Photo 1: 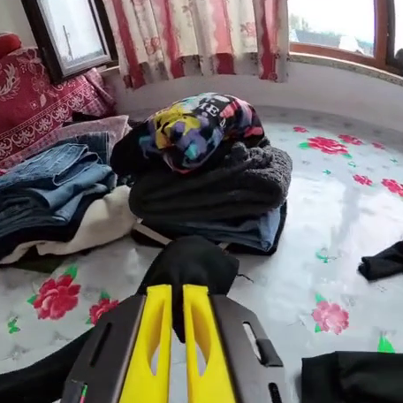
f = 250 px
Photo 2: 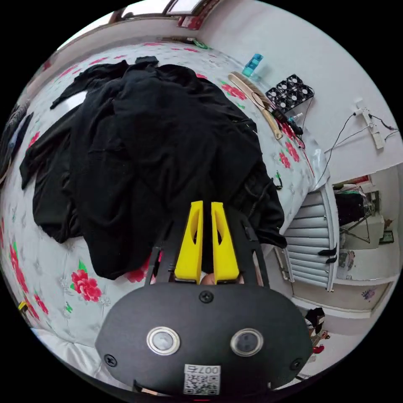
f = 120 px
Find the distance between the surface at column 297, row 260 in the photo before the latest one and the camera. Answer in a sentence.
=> The camera is 0.587 meters from the surface at column 297, row 260 in the photo before the latest one.
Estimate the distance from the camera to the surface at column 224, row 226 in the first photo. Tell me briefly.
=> 0.573 meters.
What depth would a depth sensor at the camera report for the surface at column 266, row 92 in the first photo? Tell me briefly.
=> 1.526 meters or so.
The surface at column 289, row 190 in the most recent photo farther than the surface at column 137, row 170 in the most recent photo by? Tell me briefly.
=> Roughly 0.178 meters farther from the camera.
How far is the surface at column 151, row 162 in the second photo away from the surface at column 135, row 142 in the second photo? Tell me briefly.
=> Just about 0.054 meters.
